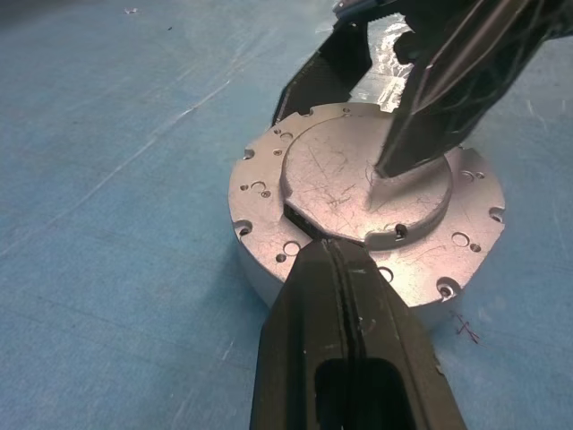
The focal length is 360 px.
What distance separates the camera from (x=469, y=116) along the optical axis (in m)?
0.105

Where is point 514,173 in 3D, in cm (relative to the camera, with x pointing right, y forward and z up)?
(13.0, 19.9, 2.5)

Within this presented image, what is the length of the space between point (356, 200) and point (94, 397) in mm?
106

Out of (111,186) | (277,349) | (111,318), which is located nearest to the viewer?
(277,349)

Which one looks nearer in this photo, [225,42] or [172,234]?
[172,234]

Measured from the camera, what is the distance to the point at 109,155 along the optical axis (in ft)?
0.664

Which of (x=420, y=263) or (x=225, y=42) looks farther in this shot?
(x=225, y=42)

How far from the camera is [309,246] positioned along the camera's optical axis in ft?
0.317

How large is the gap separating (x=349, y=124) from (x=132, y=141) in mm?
141

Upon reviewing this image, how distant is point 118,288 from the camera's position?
141mm

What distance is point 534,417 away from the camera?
113mm

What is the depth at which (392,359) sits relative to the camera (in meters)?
0.058

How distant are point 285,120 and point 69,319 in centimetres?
11.4

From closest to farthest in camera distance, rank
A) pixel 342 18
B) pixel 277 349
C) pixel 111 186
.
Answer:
pixel 277 349 < pixel 342 18 < pixel 111 186

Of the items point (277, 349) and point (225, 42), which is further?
point (225, 42)

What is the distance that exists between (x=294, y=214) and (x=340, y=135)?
1.46 inches

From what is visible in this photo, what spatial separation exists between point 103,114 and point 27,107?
5.9 centimetres

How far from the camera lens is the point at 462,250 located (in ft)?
0.344

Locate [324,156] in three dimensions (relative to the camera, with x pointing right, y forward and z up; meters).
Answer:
(0.013, 0.121, 0.021)

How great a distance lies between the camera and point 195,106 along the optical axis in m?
0.240

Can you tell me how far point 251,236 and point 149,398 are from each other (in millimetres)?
63

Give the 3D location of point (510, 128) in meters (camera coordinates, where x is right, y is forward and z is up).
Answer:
(0.148, 0.230, 0.059)

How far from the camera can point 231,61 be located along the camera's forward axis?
0.292m
